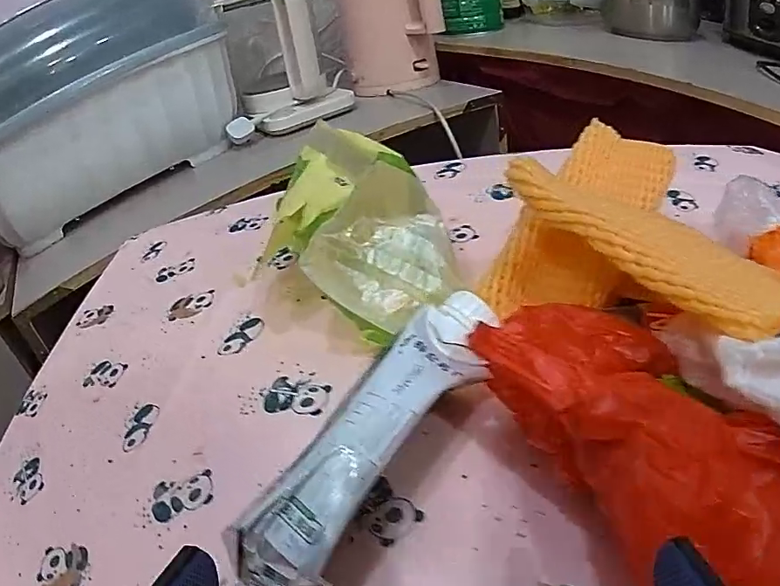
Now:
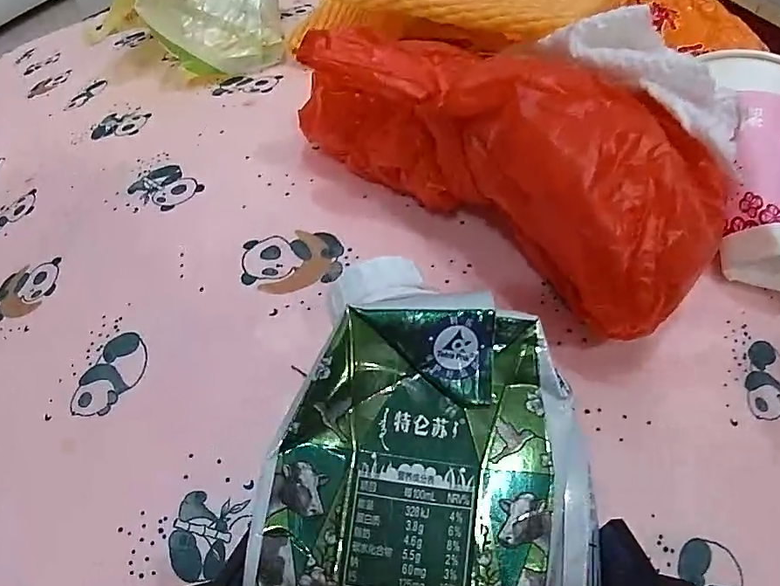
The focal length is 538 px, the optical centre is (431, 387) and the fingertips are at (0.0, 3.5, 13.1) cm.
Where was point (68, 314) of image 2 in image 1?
out of view
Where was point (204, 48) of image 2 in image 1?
[385, 316]
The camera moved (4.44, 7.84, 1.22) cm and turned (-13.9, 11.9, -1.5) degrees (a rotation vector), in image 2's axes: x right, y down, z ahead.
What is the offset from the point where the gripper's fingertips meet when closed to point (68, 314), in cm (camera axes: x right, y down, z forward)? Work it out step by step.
In image 1: out of view, so can't triangulate
Depth by eye ≈ 16.1 cm
Right of the camera ≈ -13.1 cm
Down from the camera ≈ -2.6 cm
Offset = (right, down, depth) - fingertips = (-13.1, -2.6, 16.1) - (0.0, 3.5, 13.1) = (-13.1, -6.1, 3.0) cm
Is that point where the fingertips would close? no
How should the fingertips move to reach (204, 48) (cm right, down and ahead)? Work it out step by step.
In image 1: (385, 316)
Lens distortion: too large to triangulate
Depth by eye ≈ 21.7 cm
Right of the camera ≈ -11.6 cm
Down from the camera ≈ -17.3 cm
Offset = (right, down, depth) - fingertips = (-11.6, -17.3, 21.7) - (0.0, 3.5, 13.1) = (-11.6, -20.8, 8.6) cm
Is that point where the fingertips would close? no
